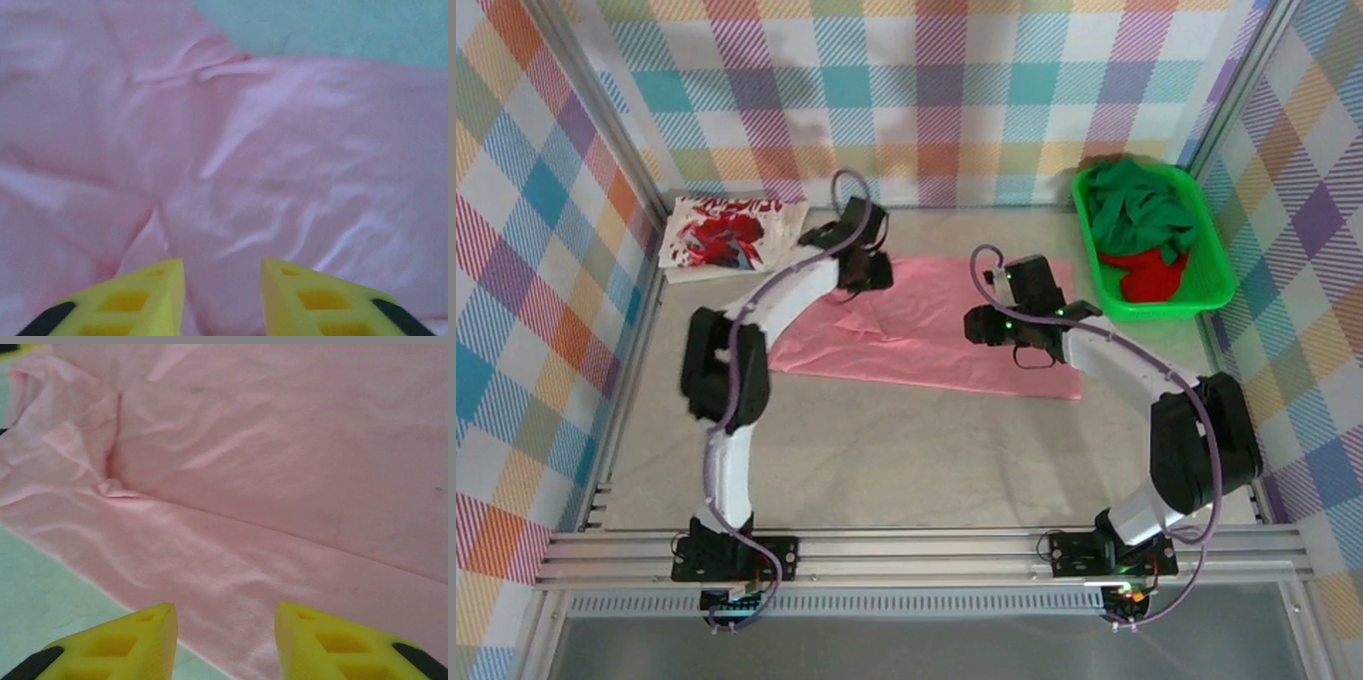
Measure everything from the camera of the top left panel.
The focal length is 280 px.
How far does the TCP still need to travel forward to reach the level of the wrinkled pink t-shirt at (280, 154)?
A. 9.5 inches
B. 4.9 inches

B

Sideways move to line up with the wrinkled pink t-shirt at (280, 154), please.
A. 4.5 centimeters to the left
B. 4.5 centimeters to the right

B

